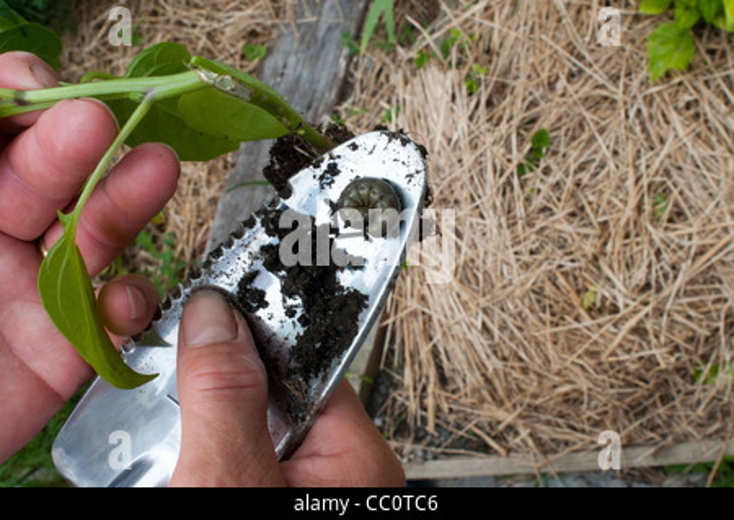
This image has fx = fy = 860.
The Euclidean distance from the spot at x=214, y=304 to the metal trowel near x=274, y=321 measures 1.9 cm.
The Euclidean distance from the spot at x=162, y=374 to the spot at x=204, y=100 measures 8.7 cm.
The metal trowel sits 26.0 cm from the camera.
Relative to the camera, the spot at x=162, y=374 sits at a depth of 26.3 cm.
Seen from the camera, the spot at x=204, y=100 lies at a depth of 22.5 cm.
The camera is separated from the spot at x=214, y=304 by 25.3 cm.
In this image, the depth of the spot at x=268, y=326 is roughly 26.1 cm.
